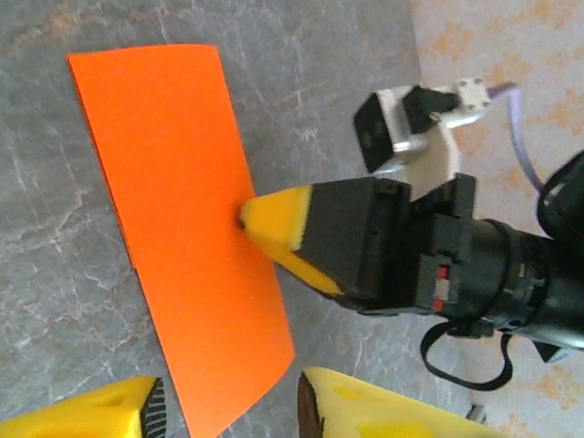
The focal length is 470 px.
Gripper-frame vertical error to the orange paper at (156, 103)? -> up: 1.0 in
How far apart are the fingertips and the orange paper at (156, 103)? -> 6.7 in
